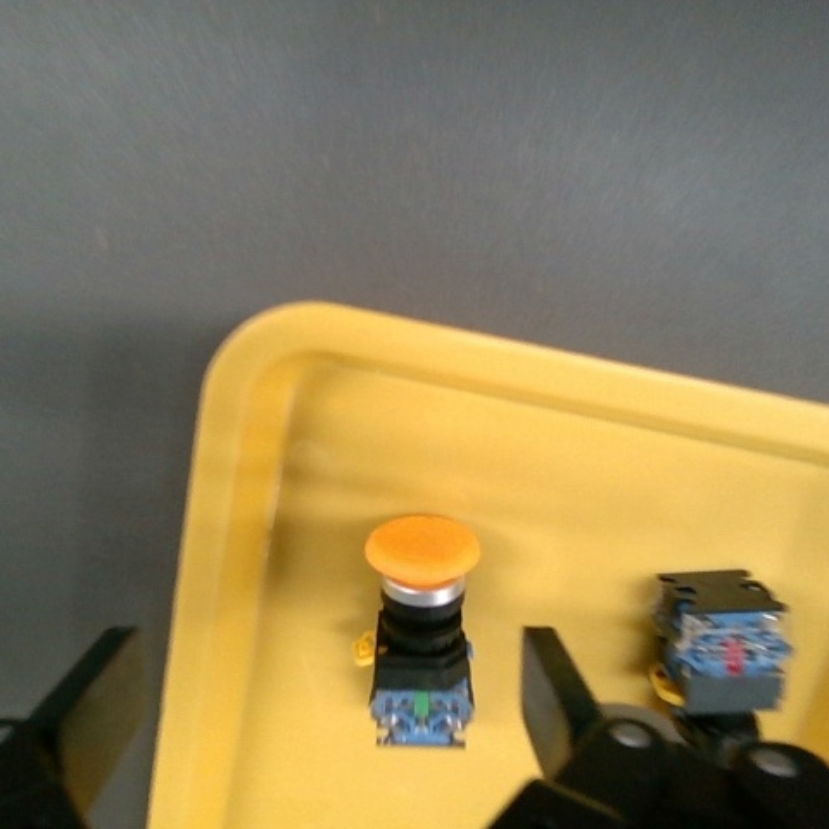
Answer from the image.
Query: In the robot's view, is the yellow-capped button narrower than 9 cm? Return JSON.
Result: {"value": true}
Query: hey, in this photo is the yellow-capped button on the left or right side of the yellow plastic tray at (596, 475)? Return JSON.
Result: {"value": "left"}
